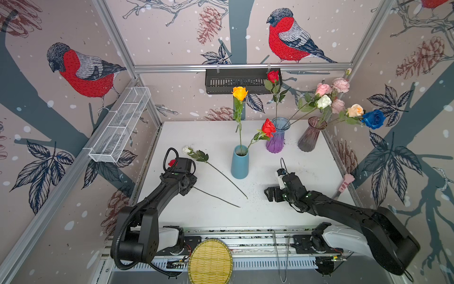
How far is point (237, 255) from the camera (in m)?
0.723
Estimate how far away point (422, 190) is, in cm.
60.4
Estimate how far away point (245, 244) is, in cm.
75.6
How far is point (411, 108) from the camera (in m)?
0.636
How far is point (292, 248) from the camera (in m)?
0.724
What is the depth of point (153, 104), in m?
1.171
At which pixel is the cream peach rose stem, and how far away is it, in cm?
(352, 115), 68.7 cm
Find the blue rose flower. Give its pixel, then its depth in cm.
(374, 119), 64.2 cm
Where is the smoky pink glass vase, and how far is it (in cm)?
(307, 140), 101.4 cm
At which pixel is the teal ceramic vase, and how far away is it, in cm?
(240, 164), 85.3 cm
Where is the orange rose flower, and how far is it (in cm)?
(239, 93), 73.3 cm
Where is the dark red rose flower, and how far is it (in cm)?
(272, 83), 86.8 cm
